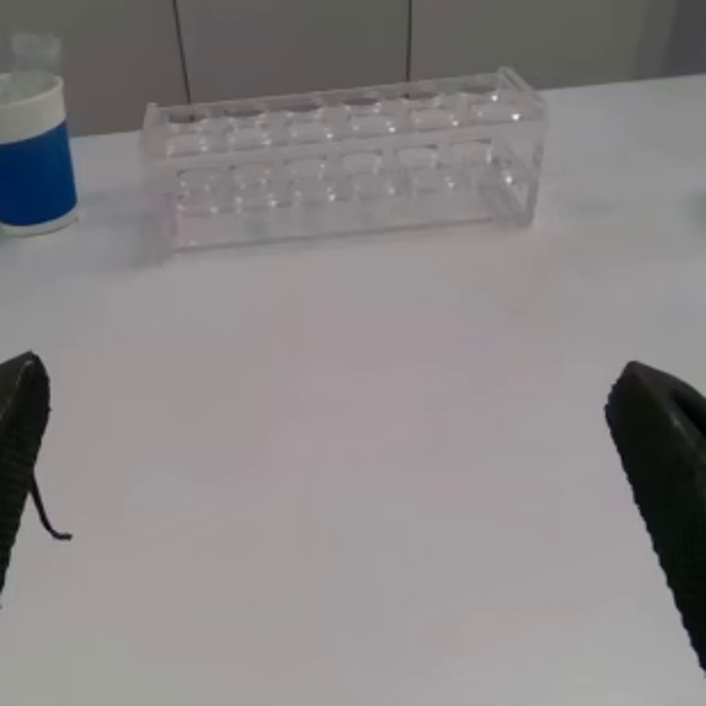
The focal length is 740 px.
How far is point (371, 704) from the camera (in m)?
0.234
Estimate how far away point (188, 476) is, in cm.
32.0
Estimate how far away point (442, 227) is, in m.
0.470
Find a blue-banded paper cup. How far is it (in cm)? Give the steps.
Position in the image: (14, 133)
Edges: (0, 76), (21, 234)
Span in pixels = sqrt((21 - 0)^2 + (234 - 76)^2) = 159 px
True span: about 10.2 cm
Distance from the camera = focal length * true span / span in pixels = 740 * 10.2 / 159 = 47.5 cm
